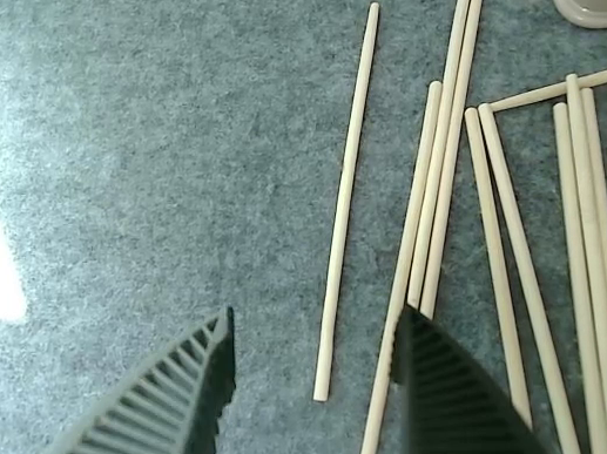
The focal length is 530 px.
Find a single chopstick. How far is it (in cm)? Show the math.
Pixel: (345, 202)
Edges: (319, 400), (371, 3)
Apparent size = sqrt((371 - 319)^2 + (400 - 3)^2) = 400 px
Physical size: about 19.3 cm
Depth = focal length * physical size / apparent size = 530 * 19.3 / 400 = 25.6 cm
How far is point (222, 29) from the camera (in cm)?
28.0
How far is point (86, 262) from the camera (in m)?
0.26
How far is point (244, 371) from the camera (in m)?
0.23
